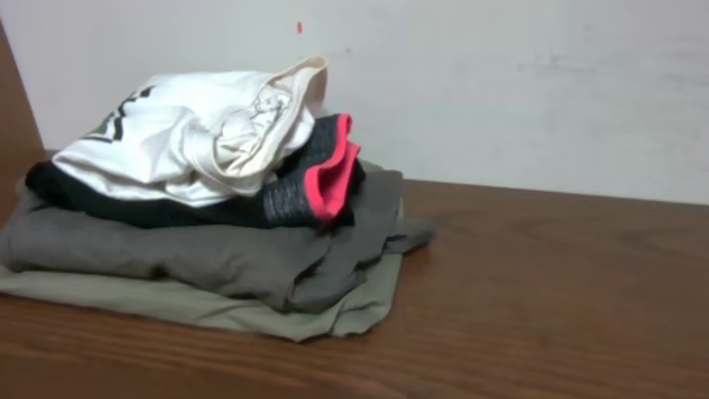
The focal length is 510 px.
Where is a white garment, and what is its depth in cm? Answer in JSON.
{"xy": [190, 145], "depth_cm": 38.8}
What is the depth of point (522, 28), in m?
0.531
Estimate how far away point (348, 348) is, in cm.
36.2
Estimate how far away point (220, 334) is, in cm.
36.9
